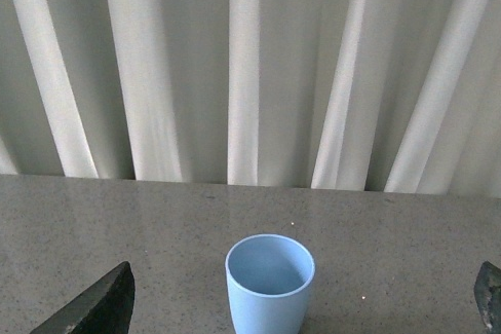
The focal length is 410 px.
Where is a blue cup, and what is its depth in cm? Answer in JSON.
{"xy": [270, 267], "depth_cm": 40.9}
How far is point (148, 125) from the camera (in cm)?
61.6
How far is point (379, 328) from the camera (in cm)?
43.1
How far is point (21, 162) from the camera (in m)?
0.69
